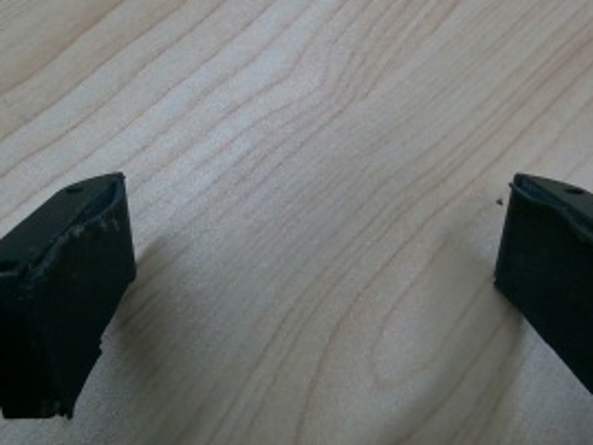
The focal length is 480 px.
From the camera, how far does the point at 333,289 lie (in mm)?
100

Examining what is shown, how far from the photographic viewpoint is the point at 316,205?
0.354ft

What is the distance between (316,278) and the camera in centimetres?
10.1

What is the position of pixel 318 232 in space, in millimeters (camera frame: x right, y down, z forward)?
(5, 2, 105)

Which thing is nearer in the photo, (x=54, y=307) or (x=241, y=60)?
(x=54, y=307)

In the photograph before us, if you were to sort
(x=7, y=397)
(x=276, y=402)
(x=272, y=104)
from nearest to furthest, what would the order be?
1. (x=7, y=397)
2. (x=276, y=402)
3. (x=272, y=104)

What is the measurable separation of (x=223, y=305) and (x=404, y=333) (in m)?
0.037

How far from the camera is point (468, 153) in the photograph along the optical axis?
115 millimetres

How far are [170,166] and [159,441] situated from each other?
2.30 inches

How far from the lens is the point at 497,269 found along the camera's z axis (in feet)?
0.328

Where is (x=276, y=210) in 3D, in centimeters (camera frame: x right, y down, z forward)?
(-0.5, -0.3, 10.7)

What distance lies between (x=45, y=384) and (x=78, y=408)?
0.100 ft

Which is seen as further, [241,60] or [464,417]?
[241,60]

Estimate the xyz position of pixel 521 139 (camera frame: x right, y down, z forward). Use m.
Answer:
(0.055, -0.020, 0.117)

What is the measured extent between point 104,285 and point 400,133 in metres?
0.076

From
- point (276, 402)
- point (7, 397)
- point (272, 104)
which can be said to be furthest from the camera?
point (272, 104)

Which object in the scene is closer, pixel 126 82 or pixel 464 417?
pixel 464 417

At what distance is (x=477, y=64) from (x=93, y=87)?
3.92 inches

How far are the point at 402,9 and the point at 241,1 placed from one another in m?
0.045

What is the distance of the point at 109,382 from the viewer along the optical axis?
0.298 feet

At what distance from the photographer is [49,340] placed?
6.2 centimetres

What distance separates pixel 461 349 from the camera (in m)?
0.096

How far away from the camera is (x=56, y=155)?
11.1 centimetres
